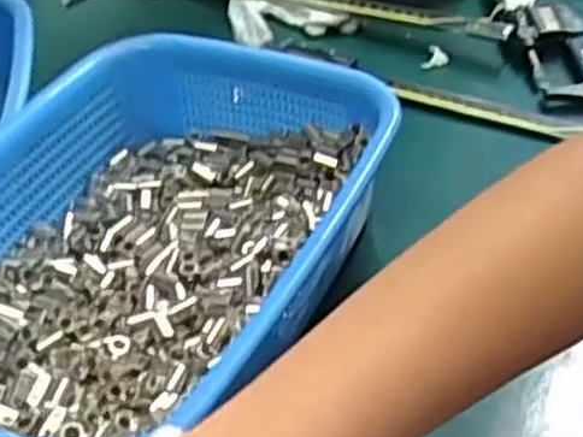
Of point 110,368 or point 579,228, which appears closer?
point 579,228

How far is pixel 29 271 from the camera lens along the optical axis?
0.51m

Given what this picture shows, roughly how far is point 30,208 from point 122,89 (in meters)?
0.10

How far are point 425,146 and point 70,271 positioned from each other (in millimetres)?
248

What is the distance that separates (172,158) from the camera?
0.59m

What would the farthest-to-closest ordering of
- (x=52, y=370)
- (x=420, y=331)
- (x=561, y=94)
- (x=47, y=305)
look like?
(x=561, y=94), (x=47, y=305), (x=52, y=370), (x=420, y=331)

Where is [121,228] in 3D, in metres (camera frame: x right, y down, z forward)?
(-0.098, 0.006, 0.536)

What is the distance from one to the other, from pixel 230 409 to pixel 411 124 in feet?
1.25

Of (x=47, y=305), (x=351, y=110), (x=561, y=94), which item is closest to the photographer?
(x=47, y=305)

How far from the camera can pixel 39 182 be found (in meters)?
0.55

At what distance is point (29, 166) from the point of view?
0.54 meters

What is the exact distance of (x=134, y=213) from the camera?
0.55 m

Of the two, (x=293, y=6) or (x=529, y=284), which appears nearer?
(x=529, y=284)

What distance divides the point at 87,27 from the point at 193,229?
40.5cm

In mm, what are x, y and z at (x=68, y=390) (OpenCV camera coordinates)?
(-103, 80, 425)

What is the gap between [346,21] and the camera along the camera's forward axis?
28.39 inches

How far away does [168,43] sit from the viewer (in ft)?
1.88

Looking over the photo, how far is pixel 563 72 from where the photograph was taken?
629 mm

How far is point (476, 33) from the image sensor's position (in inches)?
26.31

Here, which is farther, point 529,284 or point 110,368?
point 110,368

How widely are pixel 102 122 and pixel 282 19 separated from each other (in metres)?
0.22

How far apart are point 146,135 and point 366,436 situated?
373 millimetres

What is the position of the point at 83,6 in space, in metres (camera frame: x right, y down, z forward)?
(-0.190, -0.194, 0.857)
